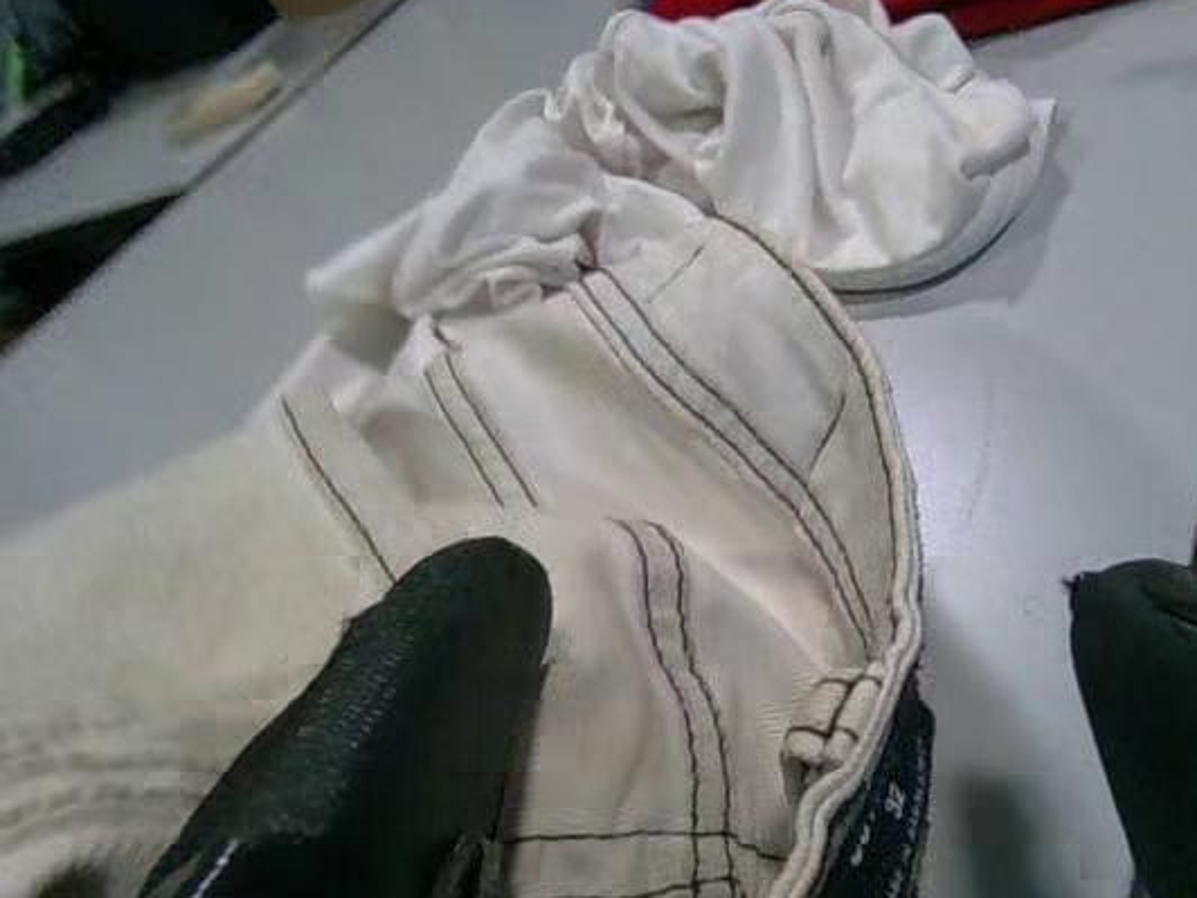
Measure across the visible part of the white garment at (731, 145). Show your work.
True size: about 18.4 cm
Edge pixels: (451, 175), (1049, 112)
Apparent size = sqrt((1049 - 451)^2 + (175 - 112)^2) = 601 px
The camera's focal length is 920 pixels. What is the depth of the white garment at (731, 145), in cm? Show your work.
Distance from the camera = focal length * true size / apparent size = 920 * 18.4 / 601 = 28.2 cm
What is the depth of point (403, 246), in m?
0.290
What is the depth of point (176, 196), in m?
0.713
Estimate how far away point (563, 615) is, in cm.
11.8
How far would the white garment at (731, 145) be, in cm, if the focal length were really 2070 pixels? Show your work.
Distance from the camera = focal length * true size / apparent size = 2070 * 18.4 / 601 = 63.4 cm
